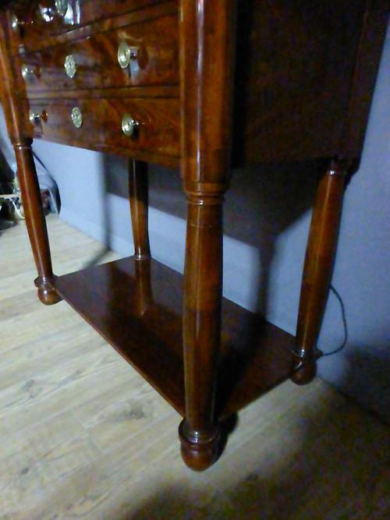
**Question:** What's the camera's distance to the bun foot at (199,447)? Measure in m. Just the number.
**Answer:** 0.840

**Question:** I'd like the distance from the camera to the turned wooden leg at (203,327). Measure in m. Just the number.
**Answer:** 0.747

**Question:** Tell me if the spot at pixel (204,384) is farther away than the spot at pixel (16,376). True or false?
**Answer:** false

**Question:** Which is the closer of the two, the spot at pixel (9,100) or the spot at pixel (273,15)?
**Answer:** spot at pixel (273,15)

**Question:** What is the true 3D distance from the turned wooden leg at (203,327) to the bun foot at (199,447)? Measure in m. Just the number.
**Answer:** 0.232

